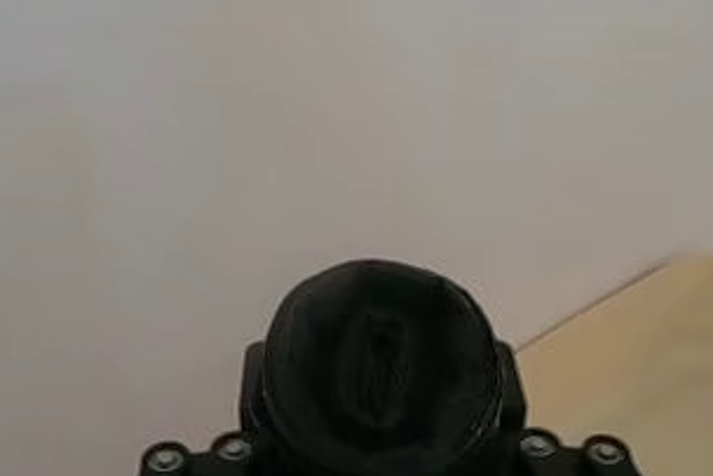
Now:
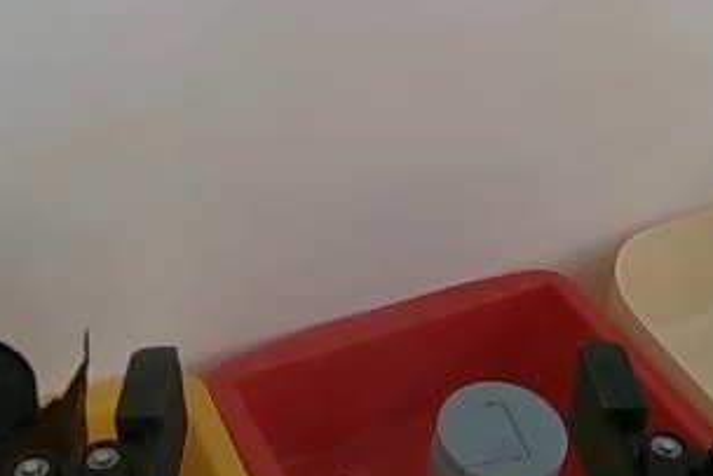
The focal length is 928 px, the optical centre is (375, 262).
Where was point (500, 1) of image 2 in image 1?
[106, 306]
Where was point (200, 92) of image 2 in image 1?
out of view
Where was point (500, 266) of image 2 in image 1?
out of view
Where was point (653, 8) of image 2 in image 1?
[292, 258]
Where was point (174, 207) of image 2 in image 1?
out of view
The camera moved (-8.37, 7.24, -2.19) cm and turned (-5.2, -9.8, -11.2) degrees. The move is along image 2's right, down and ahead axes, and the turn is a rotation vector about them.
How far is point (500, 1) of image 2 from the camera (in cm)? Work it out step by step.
Match in image 1: (106, 306)
Lens distortion: small
Corrected for the turn = (106, 306) rotated by (5.2, 9.8, 11.2) degrees = (275, 186)
Parallax in x = 275 - 500 = -225 px
Pixels from centre = 275 - 375 = -100 px
Depth = (focal length * move right - pixels from centre * move ahead) / parallax = (928 * (-8.37) - (-100) * (-2.19)) / (-225) = (-7767.36 - 219) / (-225) = -7986.36 / (-225) = 35.5 cm
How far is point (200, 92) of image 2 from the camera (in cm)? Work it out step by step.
Match in image 1: out of view, so can't triangulate
Depth by eye ≈ 31.5 cm
